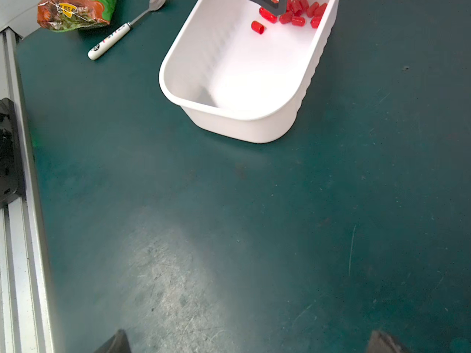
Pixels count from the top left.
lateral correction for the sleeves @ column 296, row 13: right
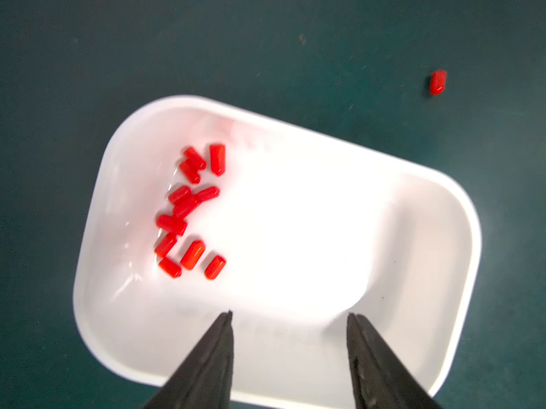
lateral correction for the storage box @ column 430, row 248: right
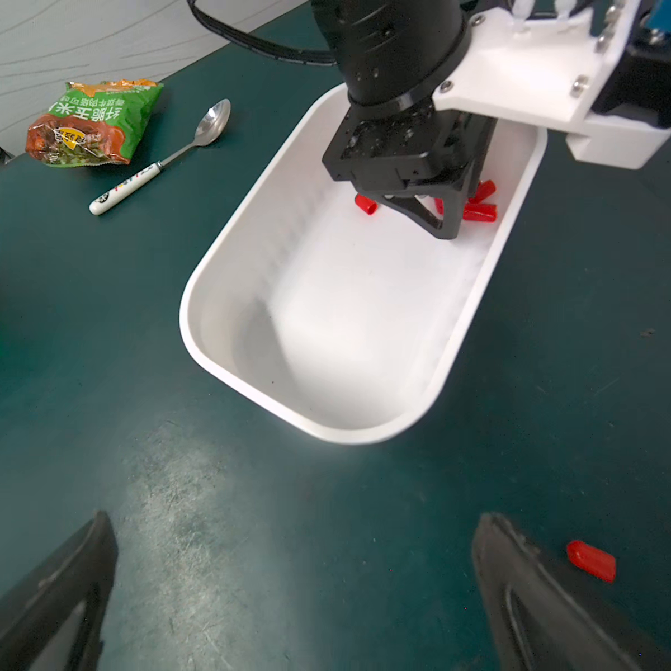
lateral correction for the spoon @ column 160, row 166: left
